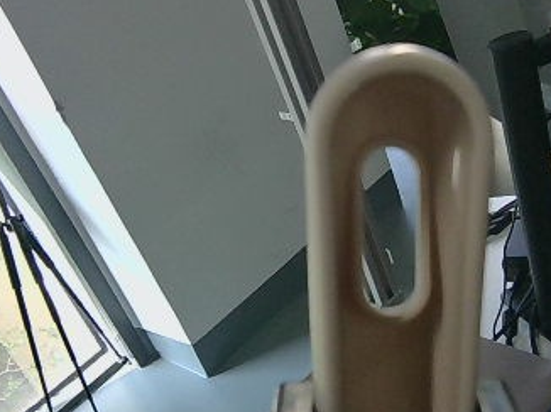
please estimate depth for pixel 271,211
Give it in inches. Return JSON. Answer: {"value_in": 84.1}
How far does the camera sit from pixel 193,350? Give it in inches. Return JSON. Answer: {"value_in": 81.3}
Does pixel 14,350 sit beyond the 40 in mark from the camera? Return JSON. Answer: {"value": true}
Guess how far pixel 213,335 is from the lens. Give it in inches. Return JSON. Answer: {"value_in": 82.4}
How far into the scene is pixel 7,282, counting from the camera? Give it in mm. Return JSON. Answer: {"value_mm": 2060}
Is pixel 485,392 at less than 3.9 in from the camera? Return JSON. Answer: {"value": false}
